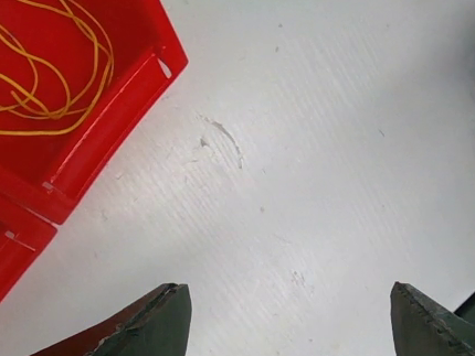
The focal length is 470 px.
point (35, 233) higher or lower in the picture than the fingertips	higher
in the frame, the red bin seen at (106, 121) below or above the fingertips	above
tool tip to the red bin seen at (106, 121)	161 mm
